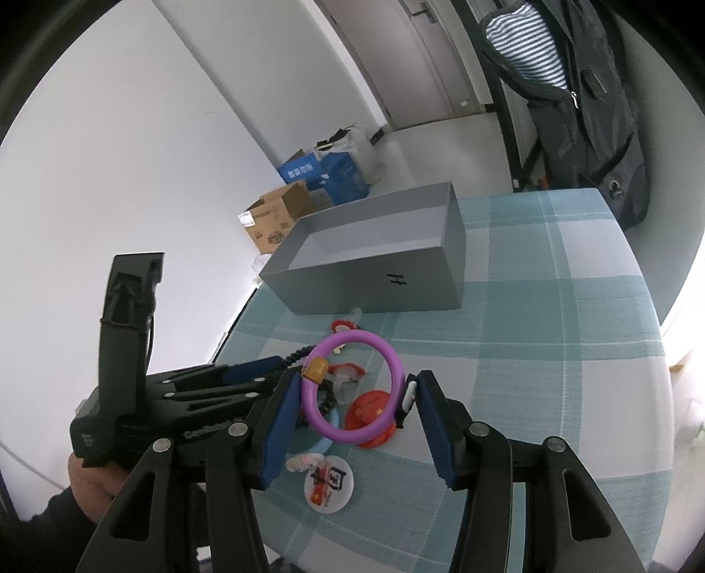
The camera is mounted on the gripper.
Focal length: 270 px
Where along the depth axis is the surface at <278, 329>, counting from the camera (cm)? Leave out the unit.
Answer:
29.0
I'm wondering how far the surface at <444, 349> is from the surface at <224, 277>. Report lengths in cm. Leave out the unit.
Answer:
105.4
I'd like to know the distance between the surface at <278, 329> and the surface at <292, 180>. Report lengths in cm. Leave out the unit.
Answer:
116.8
Which of the two, the surface at <224, 277> or the surface at <372, 188>, is further from the camera?
Answer:
surface at <372, 188>
What depth does the camera see the surface at <444, 349> at (cm)? Leave out the unit.
Answer:
18.7
